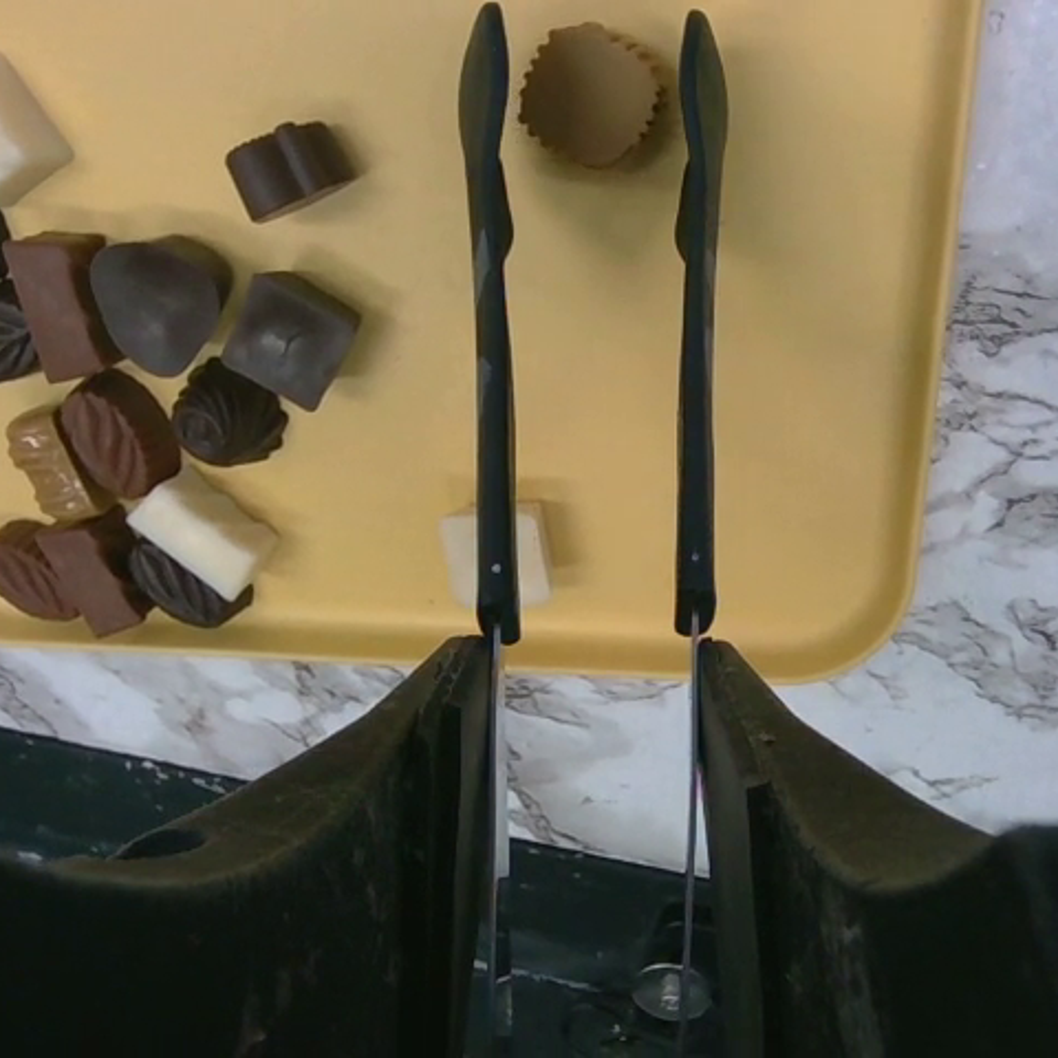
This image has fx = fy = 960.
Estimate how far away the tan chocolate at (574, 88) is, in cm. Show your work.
True span ≈ 2.8 cm
Edges: (530, 66), (651, 126)
Apparent span = sqrt((651 - 530)^2 + (126 - 66)^2) = 135 px
Depth = focal length * true span / apparent span = 960 * 2.8 / 135 = 19.9 cm
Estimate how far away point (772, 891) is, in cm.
6.7
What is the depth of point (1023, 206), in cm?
21.8
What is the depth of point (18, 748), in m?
0.341
